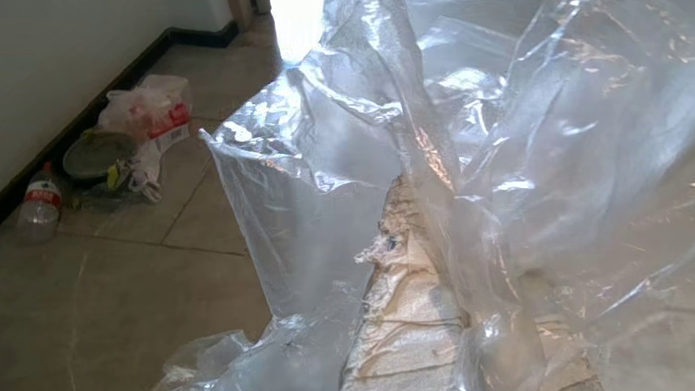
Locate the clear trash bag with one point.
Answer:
(572, 118)

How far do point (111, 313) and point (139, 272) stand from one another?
8.9 centimetres

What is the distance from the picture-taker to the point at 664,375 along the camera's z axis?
29.21 inches

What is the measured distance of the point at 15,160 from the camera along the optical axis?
116.9 cm

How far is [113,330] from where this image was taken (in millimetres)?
914

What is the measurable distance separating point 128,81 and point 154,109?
1.016 feet

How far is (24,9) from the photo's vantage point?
1153 mm

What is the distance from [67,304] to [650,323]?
988mm

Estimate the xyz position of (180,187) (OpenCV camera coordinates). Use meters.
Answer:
(-0.353, -0.015, 1.167)

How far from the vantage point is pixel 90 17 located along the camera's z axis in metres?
1.327

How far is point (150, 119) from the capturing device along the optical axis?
4.003 feet

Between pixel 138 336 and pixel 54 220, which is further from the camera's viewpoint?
pixel 54 220

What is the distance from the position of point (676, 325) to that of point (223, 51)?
1.350m

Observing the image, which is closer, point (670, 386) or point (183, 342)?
point (670, 386)

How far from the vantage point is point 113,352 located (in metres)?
0.881

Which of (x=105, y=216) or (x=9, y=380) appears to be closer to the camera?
(x=9, y=380)

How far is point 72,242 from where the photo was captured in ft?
3.528

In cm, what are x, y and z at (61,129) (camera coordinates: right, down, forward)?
(-64.8, -15.0, 127.7)
